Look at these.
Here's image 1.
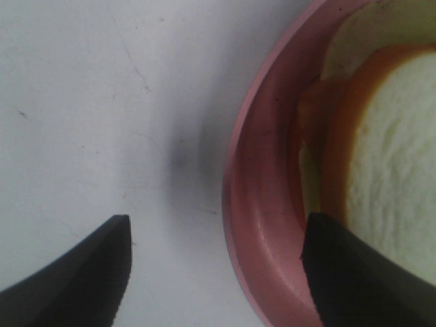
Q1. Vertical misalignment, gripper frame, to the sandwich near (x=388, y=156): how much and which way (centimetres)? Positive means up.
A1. 2.7

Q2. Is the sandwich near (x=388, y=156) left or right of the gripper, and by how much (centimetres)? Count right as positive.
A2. 6.0

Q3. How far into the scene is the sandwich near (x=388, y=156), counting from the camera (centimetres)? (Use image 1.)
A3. 12.1

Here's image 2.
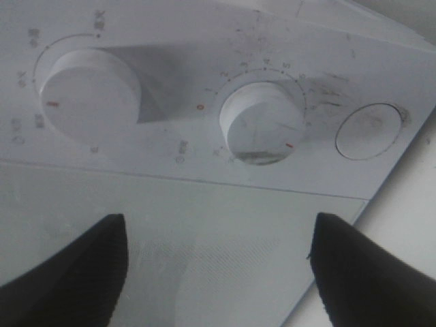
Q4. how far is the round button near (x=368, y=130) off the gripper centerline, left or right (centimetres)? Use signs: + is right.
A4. 8.0

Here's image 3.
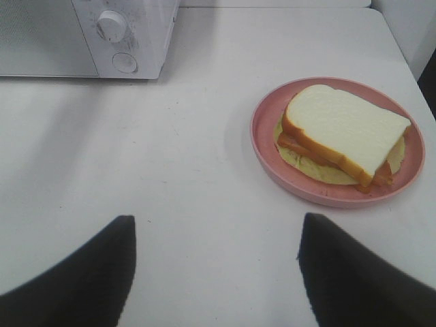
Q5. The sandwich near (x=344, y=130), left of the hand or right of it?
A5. right

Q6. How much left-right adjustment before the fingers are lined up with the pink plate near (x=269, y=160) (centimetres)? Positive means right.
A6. 6.9

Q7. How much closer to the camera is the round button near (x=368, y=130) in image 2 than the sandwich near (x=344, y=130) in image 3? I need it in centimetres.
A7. 21.1

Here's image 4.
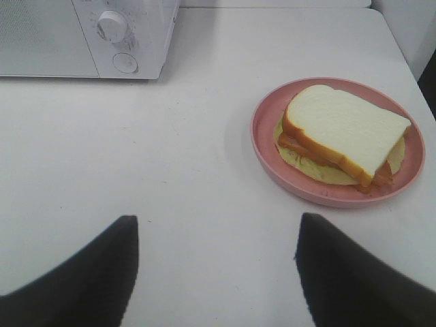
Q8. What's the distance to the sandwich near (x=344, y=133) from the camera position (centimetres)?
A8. 39.0

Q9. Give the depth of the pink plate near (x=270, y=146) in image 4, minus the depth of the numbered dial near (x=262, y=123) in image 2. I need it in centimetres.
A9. 28.7

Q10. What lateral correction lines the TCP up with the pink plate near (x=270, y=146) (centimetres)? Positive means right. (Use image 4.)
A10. 7.3

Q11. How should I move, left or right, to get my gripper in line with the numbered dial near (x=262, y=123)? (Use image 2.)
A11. right

